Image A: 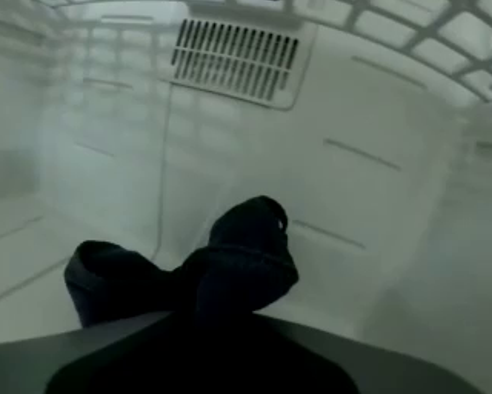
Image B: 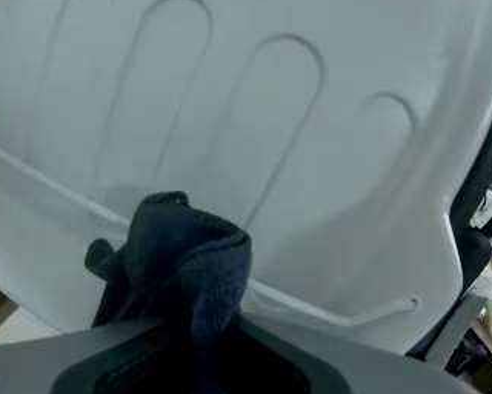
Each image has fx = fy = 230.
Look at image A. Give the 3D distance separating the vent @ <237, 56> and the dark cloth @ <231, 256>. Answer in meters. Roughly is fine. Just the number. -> 0.14
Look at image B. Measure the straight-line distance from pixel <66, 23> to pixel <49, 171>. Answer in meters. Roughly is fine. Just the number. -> 0.09
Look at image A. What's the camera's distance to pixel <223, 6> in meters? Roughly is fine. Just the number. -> 0.14
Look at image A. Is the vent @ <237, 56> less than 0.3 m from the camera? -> yep
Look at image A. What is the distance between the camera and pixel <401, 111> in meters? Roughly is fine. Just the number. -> 0.14
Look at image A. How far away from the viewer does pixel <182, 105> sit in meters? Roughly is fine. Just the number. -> 0.16
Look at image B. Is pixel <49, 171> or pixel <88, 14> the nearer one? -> pixel <88, 14>
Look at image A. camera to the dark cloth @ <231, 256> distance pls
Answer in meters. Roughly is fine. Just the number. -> 0.10
